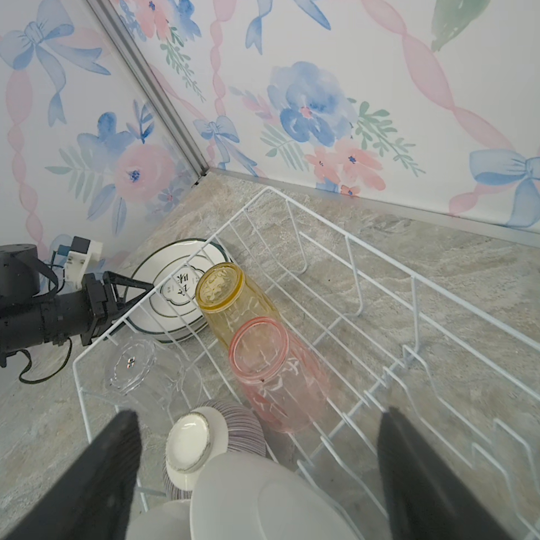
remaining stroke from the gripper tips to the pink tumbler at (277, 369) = 0.179 m
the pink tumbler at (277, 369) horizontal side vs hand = right
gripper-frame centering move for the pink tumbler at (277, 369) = right 0.020 m; down 0.175 m
